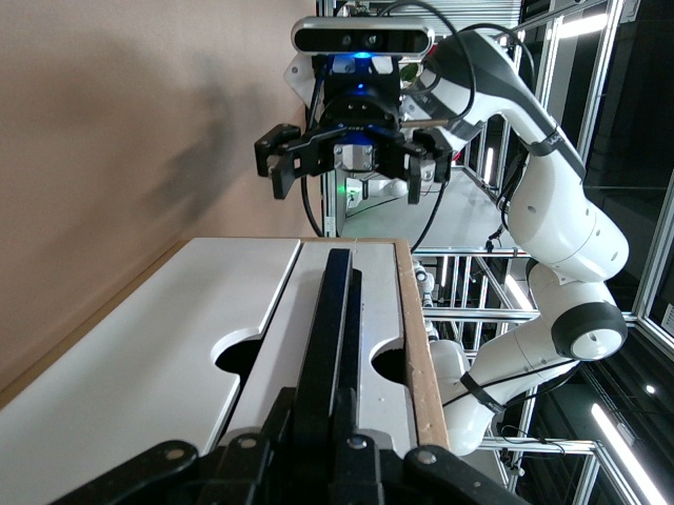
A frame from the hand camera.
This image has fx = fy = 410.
Operator: The surface at 520,210 from the surface at 27,320, distance? Answer in centimeters. Roughly is fine. Reply in plain English.
Robot: approx 54 centimeters
Operator: The surface at 301,259 from the surface at 544,375, distance? Answer in centimeters. Roughly is fine. Reply in plain English.
Robot: approx 57 centimeters
Operator: The surface at 220,421 from the surface at 452,139, distance? Answer in centimeters. Roughly is fine. Reply in plain English.
Robot: approx 44 centimeters
